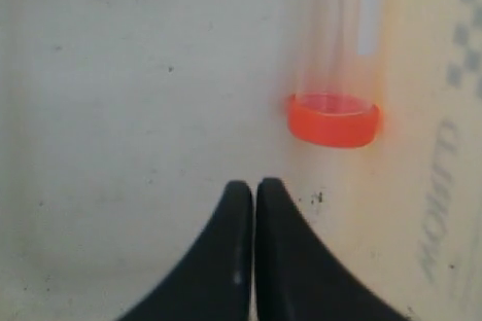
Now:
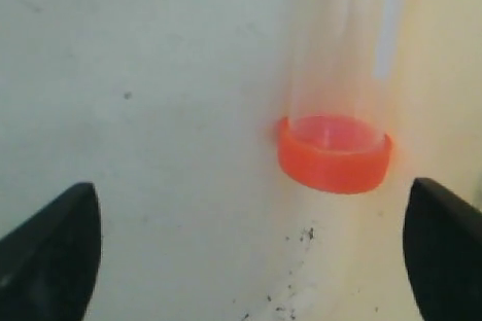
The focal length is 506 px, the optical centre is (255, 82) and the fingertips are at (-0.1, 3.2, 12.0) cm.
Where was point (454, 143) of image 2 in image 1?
[421, 103]
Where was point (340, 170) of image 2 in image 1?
[337, 128]
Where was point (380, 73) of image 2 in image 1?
[367, 53]
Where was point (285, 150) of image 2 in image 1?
[293, 116]
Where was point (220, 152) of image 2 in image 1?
[241, 119]
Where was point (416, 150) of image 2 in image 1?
[396, 113]
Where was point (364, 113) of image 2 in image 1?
[354, 84]
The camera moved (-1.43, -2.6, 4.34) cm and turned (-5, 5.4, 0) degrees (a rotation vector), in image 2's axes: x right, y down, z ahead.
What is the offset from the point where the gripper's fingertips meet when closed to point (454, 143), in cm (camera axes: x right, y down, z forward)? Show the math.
Match in image 1: (421, 103)
Lens distortion: small
Corrected for the turn = (421, 103) rotated by (5, -5.4, 0) degrees = (370, 59)
Shift in x = 370 - 454 = -84 px
Pixels from centre = 370 - 255 = 115 px
Depth = (focal length * move right - pixels from centre * move ahead) / shift = (506 * (-1.43) - 115 * 4.34) / (-84) = (-723.58 - 499.1) / (-84) = -1222.68 / (-84) = 14.6 cm
Right of the camera = (x - centre x) * depth / focal length = (454 - 255) * 14.6 / 506 = 5.7 cm
Down from the camera = (y - centre y) * depth / focal length = (143 - 82) * 14.6 / 506 = 1.8 cm
Offset = (right, down, depth) - fingertips = (5.7, 1.8, 14.6) - (-0.1, 3.2, 12.0) = (5.8, -1.4, 2.6) cm
Between the fingers? no
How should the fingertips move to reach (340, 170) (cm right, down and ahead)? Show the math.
Match in image 1: (337, 128)
Lens distortion: small
Corrected for the turn = (337, 128) rotated by (5, -5.4, 0) degrees = (288, 83)
Shift in y = 83 - 170 = -87 px
Pixels from centre = 83 - 82 = 1 px
Depth = (focal length * move down - pixels from centre * move ahead) / shift = (506 * (-2.6) - 1 * 4.34) / (-87) = (-1315.6 - 4.34) / (-87) = -1319.94 / (-87) = 15.2 cm
Right of the camera = (x - centre x) * depth / focal length = (340 - 255) * 15.2 / 506 = 2.6 cm
Down from the camera = (y - centre y) * depth / focal length = (170 - 82) * 15.2 / 506 = 2.6 cm
Offset = (right, down, depth) - fingertips = (2.6, 2.6, 15.2) - (-0.1, 3.2, 12.0) = (2.7, -0.6, 3.2) cm
Between the fingers? no
